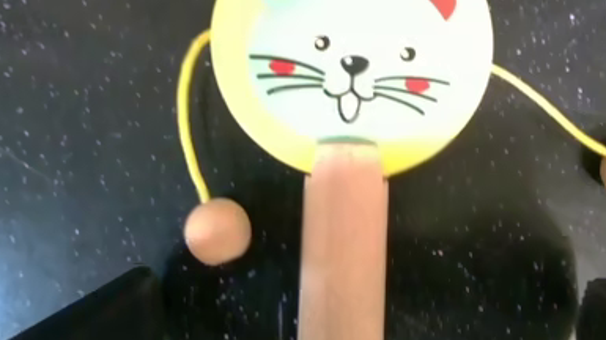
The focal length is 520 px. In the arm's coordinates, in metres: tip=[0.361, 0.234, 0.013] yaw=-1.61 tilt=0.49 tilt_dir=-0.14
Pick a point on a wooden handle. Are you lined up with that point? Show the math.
Wooden handle: pixel (345, 277)
Spot straight below the gripper: (373, 282)
Offset right in the picture: about -0.005 m
Offset up in the picture: about 0.005 m
Picture right, in the arm's axes = (cos(yaw), sin(yaw)) = (cos(-1.61), sin(-1.61)) = (-0.039, -0.999)
Picture up, in the arm's axes = (-sin(yaw), cos(yaw)) = (0.999, -0.039)
Move = offset right * picture right + offset up * picture up = -0.005 * (-0.039, -0.999) + 0.005 * (0.999, -0.039) = (0.005, 0.005) m
Goal = tip + move = (0.361, 0.234) + (0.005, 0.005) = (0.366, 0.239) m
Length of the move = sqrt(0.005^2 + 0.005^2) = 0.007 m
Lined up (within 0.02 m)? 0.007 < 0.02, so yes
